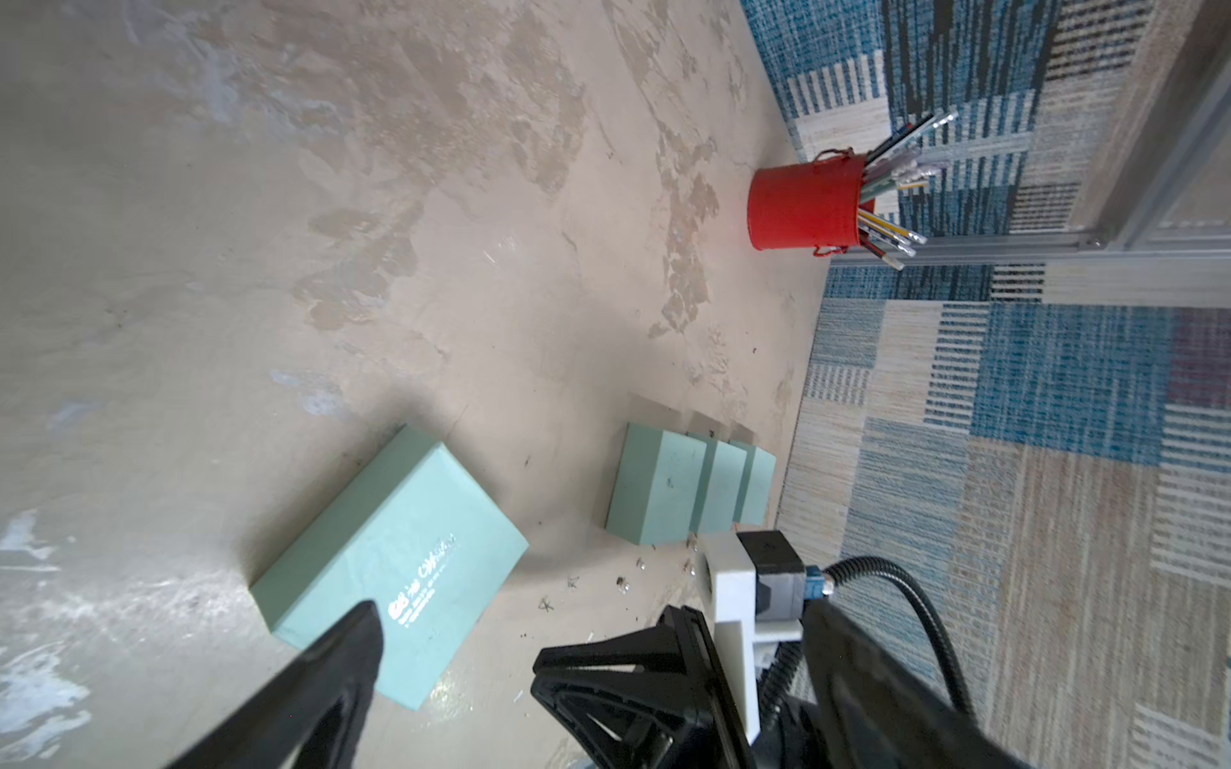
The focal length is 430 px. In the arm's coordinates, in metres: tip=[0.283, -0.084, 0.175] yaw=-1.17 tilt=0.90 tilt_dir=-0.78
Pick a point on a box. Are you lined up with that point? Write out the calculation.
Box: at (412, 543)
Where the gripper would land if lowered vertically: (331, 450)
Gap right in the image ≈ 0.017 m
Gap up in the image ≈ -0.037 m
Image right, in the arm's axes = (cos(yaw), sin(yaw)) = (cos(-1.17), sin(-1.17)) = (0.390, -0.921)
Image up, in the arm's axes = (-sin(yaw), cos(yaw)) = (0.921, 0.390)
Move = gap right × image right + gap up × image up = 0.017 × (0.390, -0.921) + (-0.037) × (0.921, 0.390) = (-0.027, -0.030) m
Goal = tip + move = (0.283, -0.084) + (-0.027, -0.030) = (0.256, -0.114) m
Distance to move = √((-0.027)² + (-0.030)²) = 0.040 m
Lined up (within 0.02 m)? 0.040 ≥ 0.02, so no
